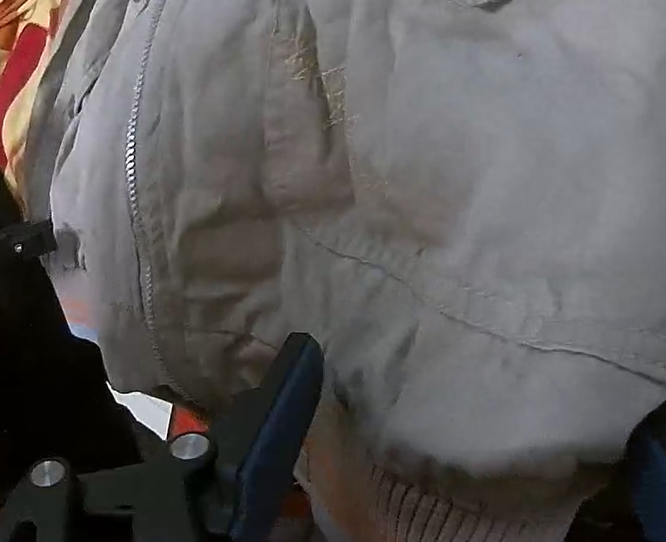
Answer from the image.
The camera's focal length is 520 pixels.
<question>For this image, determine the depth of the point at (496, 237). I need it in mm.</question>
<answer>approx. 104 millimetres</answer>
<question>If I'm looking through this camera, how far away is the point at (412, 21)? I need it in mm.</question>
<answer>approx. 123 millimetres</answer>
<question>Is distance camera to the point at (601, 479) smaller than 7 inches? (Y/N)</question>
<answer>Y</answer>
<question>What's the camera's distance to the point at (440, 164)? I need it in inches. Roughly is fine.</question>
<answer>approx. 4 inches</answer>
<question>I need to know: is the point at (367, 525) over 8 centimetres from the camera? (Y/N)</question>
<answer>Y</answer>
